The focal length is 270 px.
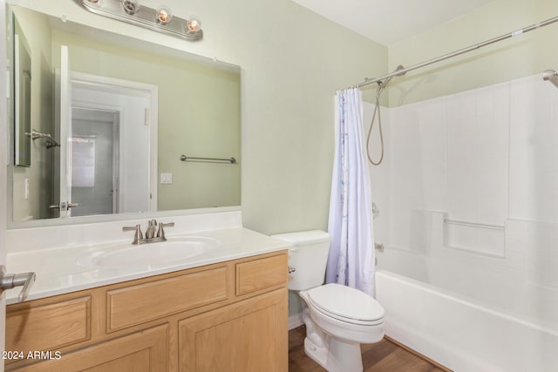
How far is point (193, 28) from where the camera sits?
149cm

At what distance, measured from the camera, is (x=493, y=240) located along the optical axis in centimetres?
200

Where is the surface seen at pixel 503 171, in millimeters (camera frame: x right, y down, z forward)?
(1651, -109, 1957)

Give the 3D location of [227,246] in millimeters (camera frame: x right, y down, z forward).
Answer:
(-237, 284, 1237)

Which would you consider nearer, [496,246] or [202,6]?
[202,6]

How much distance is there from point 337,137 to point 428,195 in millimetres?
1022

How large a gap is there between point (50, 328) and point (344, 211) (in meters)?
1.72

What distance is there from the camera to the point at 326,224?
2176mm

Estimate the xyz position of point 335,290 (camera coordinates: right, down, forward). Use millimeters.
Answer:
(351, 654, 1663)

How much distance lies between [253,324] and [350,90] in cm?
176

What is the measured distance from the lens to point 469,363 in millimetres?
1493

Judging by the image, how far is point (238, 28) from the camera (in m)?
1.71

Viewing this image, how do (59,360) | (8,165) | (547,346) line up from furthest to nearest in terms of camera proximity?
(547,346)
(8,165)
(59,360)

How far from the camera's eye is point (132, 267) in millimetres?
951

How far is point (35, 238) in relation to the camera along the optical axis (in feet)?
3.71

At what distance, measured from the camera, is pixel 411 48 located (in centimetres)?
250

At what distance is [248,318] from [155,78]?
1.32 meters

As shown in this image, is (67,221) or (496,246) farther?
(496,246)

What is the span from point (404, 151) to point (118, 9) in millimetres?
2410

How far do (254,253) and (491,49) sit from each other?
2366 mm

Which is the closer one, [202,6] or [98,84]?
[98,84]

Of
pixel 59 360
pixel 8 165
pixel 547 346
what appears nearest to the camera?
pixel 59 360

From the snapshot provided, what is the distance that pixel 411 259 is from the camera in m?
2.40
